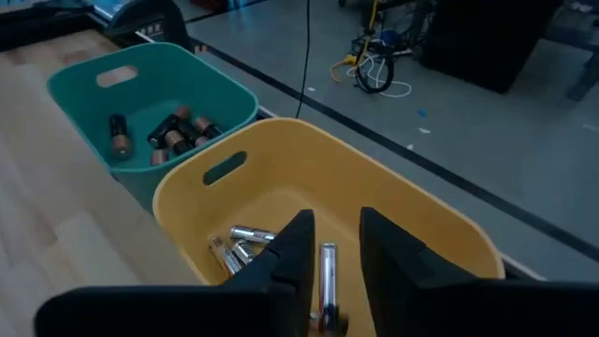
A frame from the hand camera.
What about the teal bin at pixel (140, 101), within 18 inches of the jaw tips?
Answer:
Yes
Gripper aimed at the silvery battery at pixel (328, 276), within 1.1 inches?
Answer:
No
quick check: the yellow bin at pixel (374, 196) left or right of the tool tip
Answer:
Right
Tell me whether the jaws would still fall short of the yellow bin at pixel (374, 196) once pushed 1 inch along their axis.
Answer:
Yes
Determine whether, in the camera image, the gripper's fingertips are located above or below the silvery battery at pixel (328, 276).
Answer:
Above
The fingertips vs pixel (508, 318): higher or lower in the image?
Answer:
Higher
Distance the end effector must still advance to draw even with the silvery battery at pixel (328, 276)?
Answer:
1.5 inches
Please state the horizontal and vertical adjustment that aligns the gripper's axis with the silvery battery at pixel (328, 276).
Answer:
Right by 0.1 inches and down by 2.2 inches
